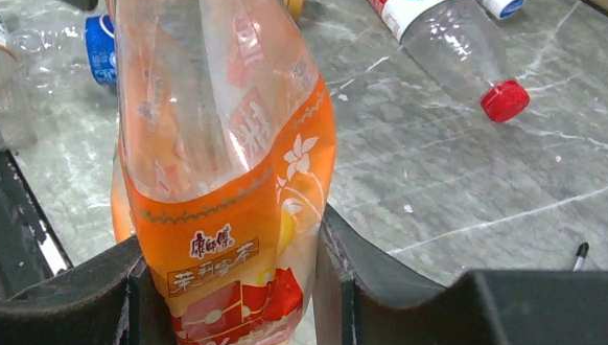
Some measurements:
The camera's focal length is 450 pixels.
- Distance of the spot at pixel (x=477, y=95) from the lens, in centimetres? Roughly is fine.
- 36 cm
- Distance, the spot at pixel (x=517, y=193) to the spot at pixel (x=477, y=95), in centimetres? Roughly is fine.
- 8 cm
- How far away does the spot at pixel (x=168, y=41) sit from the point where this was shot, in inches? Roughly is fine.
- 3 in
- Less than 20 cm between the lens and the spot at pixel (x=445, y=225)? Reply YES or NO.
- NO
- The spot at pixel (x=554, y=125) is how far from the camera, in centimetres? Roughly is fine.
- 39 cm
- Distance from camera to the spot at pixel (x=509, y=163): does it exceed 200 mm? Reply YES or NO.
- YES
